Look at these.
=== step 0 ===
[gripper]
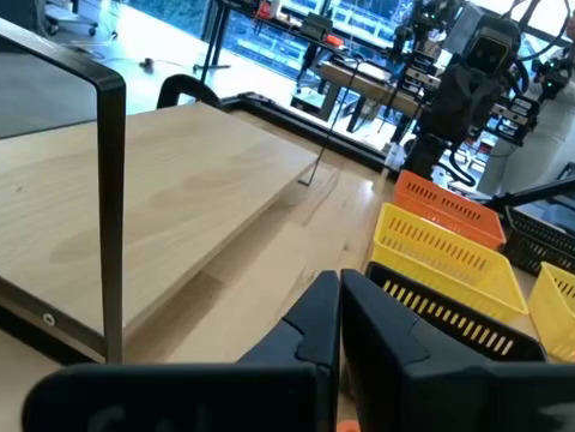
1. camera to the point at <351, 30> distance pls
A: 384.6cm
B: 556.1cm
A
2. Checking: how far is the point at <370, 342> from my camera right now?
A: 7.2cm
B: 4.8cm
A
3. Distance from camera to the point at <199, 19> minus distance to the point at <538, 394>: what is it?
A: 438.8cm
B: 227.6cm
A
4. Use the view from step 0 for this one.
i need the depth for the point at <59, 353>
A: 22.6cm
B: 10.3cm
A
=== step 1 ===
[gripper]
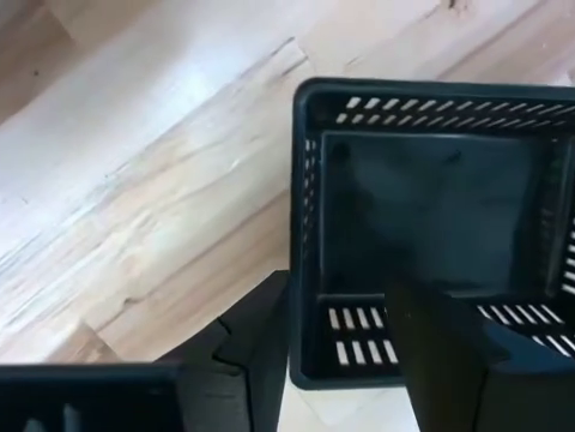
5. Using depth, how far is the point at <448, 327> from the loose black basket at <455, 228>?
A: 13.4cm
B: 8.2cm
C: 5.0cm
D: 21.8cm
A
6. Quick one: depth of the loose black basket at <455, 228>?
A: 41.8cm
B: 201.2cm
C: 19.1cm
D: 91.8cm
C
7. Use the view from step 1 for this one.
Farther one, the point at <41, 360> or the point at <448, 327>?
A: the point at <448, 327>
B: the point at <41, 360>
B
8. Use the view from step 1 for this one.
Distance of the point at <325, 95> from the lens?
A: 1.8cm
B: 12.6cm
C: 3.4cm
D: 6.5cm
B
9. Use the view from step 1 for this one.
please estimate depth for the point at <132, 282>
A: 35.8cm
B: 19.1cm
B
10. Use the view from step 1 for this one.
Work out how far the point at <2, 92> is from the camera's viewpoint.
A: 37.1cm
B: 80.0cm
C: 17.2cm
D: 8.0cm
C
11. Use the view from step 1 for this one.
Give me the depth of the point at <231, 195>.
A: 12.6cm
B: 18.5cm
B
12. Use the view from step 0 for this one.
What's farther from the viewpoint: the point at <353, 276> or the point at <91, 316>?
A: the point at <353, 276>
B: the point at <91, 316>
B
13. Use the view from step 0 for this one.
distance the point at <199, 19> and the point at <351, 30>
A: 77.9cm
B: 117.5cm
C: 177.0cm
C
